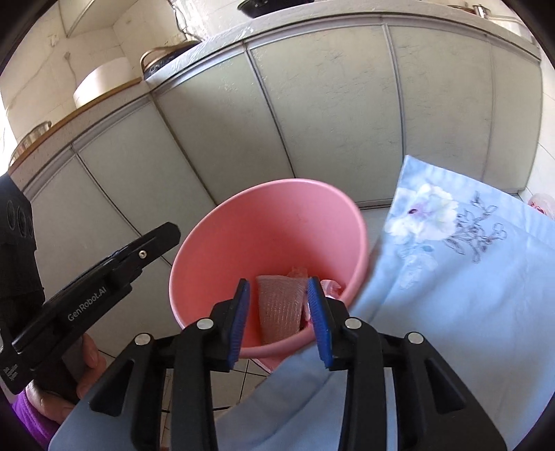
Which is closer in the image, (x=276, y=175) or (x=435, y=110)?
(x=435, y=110)

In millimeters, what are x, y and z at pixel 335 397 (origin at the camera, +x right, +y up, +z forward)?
(38, -113, 106)

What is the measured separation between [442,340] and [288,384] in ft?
0.382

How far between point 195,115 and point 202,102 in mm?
56

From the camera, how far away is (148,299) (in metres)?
0.524

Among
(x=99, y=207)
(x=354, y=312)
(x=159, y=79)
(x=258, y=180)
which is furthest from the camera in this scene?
(x=258, y=180)

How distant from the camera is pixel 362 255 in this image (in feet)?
0.534

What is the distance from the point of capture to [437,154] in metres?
0.560

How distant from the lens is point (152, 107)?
1.839 ft

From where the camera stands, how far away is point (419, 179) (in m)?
0.205

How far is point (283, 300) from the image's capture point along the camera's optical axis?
1.099 feet

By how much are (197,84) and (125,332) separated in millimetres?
761

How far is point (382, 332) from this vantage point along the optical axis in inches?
4.97

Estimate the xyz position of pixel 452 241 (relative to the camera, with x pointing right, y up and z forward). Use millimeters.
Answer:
(156, -12, 145)

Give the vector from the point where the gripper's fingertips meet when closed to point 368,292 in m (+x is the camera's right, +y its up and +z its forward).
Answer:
(0.067, -0.013, 0.019)

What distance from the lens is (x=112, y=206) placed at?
0.439 m

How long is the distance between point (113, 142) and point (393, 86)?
0.810 metres

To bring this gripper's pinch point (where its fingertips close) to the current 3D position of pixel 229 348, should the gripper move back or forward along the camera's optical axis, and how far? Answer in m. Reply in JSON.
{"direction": "back", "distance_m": 0.061}

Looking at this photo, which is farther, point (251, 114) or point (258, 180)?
point (258, 180)

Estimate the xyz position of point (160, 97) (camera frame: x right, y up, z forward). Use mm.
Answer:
(-413, 457, 559)

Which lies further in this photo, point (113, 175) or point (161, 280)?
point (161, 280)

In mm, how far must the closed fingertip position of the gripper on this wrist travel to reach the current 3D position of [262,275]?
247

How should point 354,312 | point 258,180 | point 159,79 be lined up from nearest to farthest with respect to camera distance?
point 354,312
point 159,79
point 258,180

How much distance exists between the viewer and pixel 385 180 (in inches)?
27.32

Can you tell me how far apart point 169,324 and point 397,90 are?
1.006 meters

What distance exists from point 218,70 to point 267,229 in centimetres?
52.4

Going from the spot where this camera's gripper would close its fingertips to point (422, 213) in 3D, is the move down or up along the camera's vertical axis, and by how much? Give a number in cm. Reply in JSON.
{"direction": "up", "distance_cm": 5.1}
